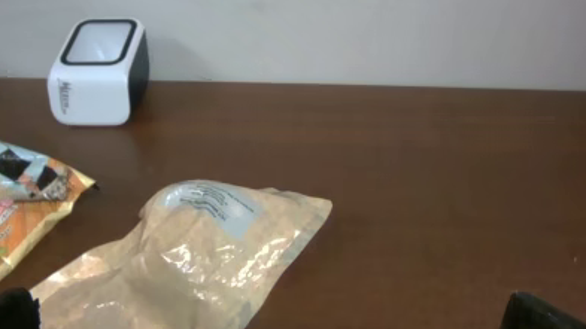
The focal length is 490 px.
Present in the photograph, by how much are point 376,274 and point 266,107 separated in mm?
281

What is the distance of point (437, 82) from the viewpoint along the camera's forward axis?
2.009 ft

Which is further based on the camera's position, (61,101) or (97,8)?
(97,8)

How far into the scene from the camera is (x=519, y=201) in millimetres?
417

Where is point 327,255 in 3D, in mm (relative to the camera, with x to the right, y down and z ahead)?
(24, 66, 361)

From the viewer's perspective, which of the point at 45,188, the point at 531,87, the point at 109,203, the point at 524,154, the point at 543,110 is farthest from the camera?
the point at 531,87

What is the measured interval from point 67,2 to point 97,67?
0.513 feet

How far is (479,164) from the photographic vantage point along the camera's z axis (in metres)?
0.464

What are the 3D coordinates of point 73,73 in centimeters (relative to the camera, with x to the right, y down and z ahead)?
(-23.2, -9.6, 49.3)

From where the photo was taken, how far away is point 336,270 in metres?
0.348

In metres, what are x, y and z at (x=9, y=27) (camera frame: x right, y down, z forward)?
(-0.376, -0.182, 0.610)

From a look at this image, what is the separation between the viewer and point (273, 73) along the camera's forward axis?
24.45 inches

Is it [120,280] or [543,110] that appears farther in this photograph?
[543,110]

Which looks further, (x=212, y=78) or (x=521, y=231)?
(x=212, y=78)

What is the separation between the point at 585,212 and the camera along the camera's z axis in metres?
0.404

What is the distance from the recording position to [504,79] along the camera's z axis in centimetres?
60.5

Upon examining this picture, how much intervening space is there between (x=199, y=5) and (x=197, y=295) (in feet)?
1.344

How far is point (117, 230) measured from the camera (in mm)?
380

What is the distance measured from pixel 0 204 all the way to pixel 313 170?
0.263m

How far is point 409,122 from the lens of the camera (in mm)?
534

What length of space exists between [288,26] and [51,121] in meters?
0.301

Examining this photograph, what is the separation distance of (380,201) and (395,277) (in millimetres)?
87

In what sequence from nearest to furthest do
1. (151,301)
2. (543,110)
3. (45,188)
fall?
(151,301), (45,188), (543,110)
